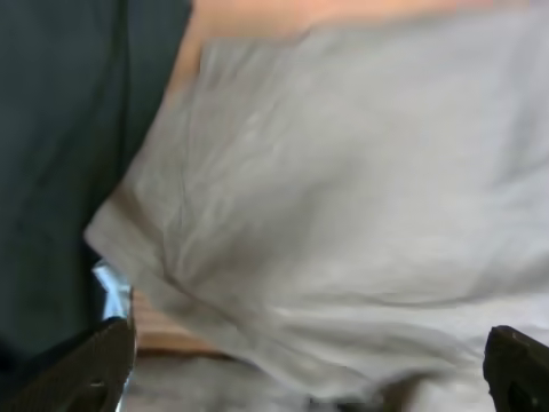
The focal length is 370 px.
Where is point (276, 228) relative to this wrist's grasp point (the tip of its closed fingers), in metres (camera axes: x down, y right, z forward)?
(-0.018, -0.007, 0.173)

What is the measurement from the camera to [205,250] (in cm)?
26.9

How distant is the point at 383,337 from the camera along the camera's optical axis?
0.278 meters

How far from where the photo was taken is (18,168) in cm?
23.9

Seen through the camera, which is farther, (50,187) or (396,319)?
(396,319)

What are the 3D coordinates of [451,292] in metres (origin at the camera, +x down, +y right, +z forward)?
(0.067, 0.136, 0.274)

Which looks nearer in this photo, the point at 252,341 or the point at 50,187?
the point at 50,187

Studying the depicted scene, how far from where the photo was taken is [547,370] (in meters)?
0.066

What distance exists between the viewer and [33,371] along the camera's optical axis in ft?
0.225

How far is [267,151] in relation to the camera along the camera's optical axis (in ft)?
0.856

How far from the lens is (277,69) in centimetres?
25.4

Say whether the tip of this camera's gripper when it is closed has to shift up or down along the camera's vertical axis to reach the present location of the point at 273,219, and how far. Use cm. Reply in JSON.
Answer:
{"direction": "up", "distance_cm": 2.5}

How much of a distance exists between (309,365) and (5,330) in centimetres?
19.9

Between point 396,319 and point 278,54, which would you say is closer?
point 278,54

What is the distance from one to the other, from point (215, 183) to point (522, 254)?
24.0 centimetres

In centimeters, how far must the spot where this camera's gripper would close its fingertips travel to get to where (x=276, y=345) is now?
19.5

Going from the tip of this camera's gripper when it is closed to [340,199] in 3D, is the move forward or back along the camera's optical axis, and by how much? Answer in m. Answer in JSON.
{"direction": "forward", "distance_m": 0.170}

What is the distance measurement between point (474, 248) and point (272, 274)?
0.506 feet

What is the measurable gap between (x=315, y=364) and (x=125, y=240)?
164mm

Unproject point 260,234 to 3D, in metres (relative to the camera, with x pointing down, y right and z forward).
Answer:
(0.020, -0.010, 0.268)

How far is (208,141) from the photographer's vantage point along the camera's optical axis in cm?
26.0

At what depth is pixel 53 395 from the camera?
72mm

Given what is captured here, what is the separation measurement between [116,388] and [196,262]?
0.178 meters

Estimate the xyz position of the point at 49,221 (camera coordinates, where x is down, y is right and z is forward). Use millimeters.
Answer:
(10, -138, 242)

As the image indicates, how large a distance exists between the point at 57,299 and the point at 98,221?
0.176 ft
